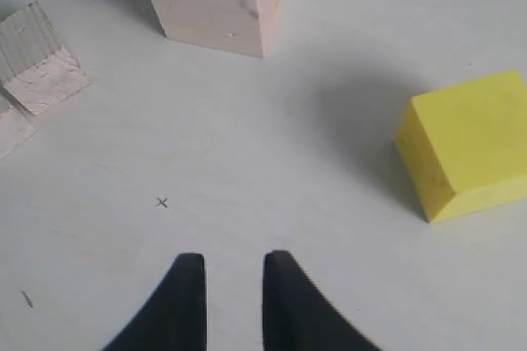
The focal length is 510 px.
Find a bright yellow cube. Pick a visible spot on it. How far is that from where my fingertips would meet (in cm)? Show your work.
Where the fingertips would meet: at (234, 290), depth ≈ 12.0 cm
Bright yellow cube: at (478, 143), depth ≈ 27.1 cm
Ahead = object depth - fingertip depth = 27.1 - 12.0 = 15.1 cm
Right of the fingertips ≈ 13.1 cm
Down from the fingertips ≈ -3.6 cm
Distance = sqrt(ahead^2 + right^2 + down^2) = sqrt(15.1^2 + 13.1^2 + (-3.6)^2) = 20.3 cm
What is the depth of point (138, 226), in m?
0.35
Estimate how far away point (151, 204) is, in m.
0.35
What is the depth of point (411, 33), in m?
0.38
